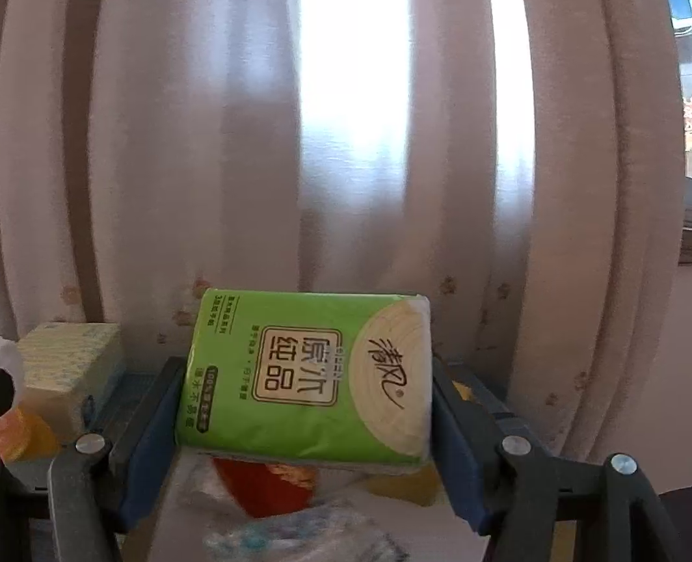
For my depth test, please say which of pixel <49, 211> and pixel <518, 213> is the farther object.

pixel <518, 213>

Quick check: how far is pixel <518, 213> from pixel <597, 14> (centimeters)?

about 21.5 centimetres

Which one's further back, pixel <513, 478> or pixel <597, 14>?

pixel <597, 14>

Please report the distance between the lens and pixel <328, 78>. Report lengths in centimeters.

about 31.9 centimetres

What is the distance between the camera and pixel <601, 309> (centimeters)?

about 27.6 centimetres

